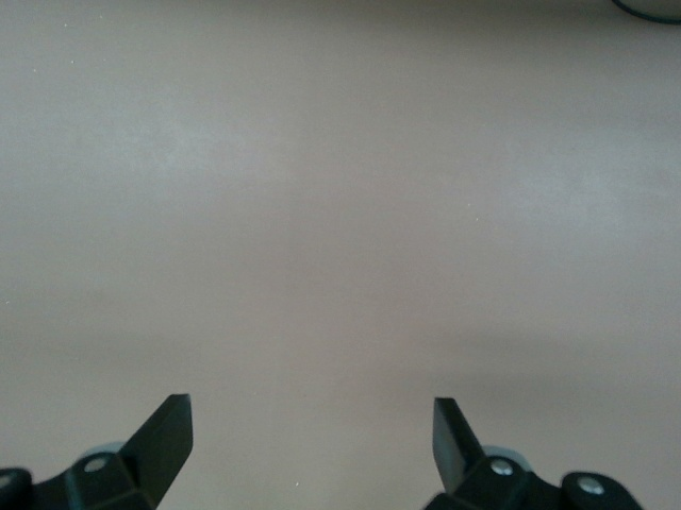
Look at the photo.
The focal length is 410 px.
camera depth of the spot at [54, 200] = 589 millimetres
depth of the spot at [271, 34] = 563 millimetres
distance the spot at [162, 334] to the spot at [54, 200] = 247 millimetres
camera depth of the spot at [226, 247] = 593 millimetres
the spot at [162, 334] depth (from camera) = 607 millimetres
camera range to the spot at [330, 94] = 570 millimetres
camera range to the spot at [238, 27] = 563 millimetres
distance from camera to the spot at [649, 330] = 597 millimetres
